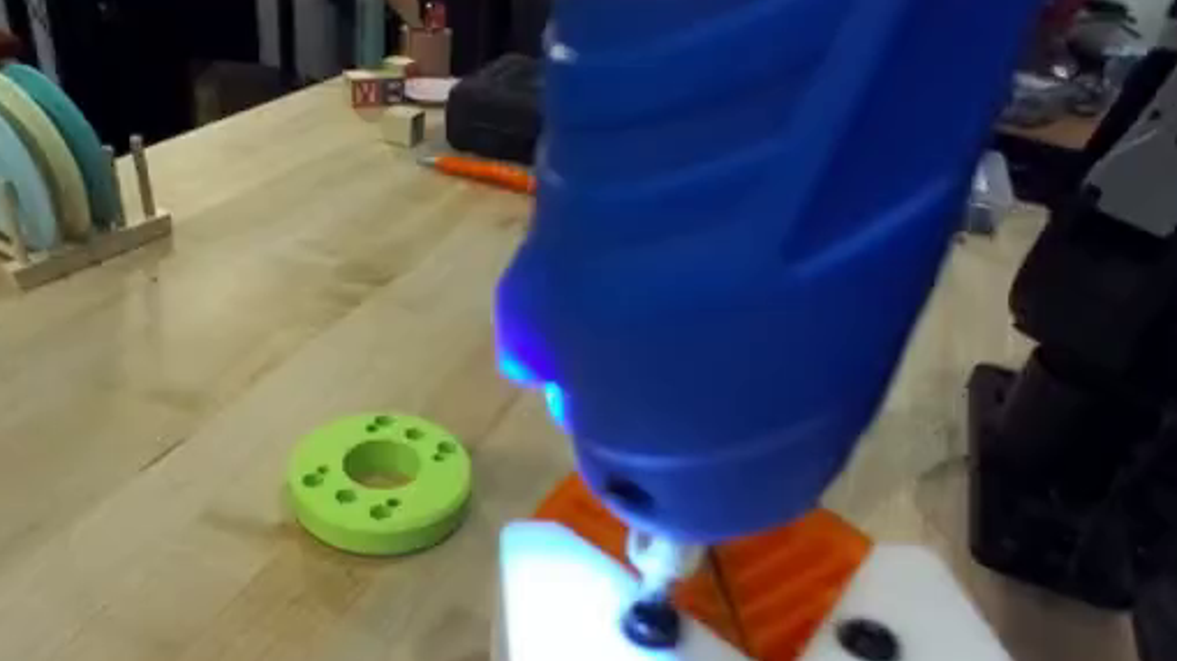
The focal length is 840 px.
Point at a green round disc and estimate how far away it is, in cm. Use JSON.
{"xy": [382, 465], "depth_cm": 42.5}
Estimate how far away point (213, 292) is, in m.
0.573
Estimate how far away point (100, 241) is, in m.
0.591
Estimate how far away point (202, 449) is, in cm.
44.0
